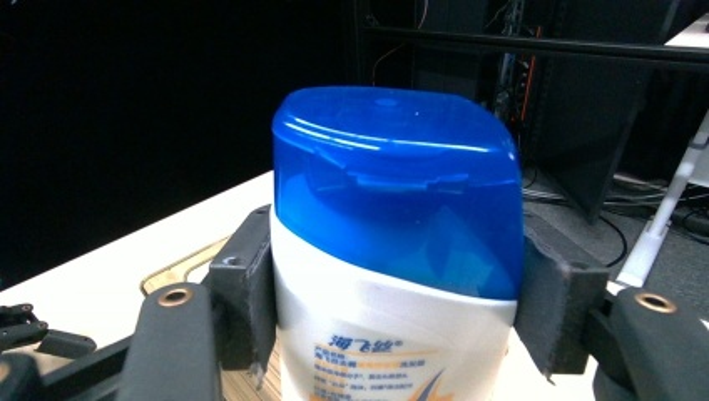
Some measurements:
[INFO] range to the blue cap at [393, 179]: 6.0 centimeters
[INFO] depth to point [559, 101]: 145.2 centimeters
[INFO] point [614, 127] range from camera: 113.1 centimeters
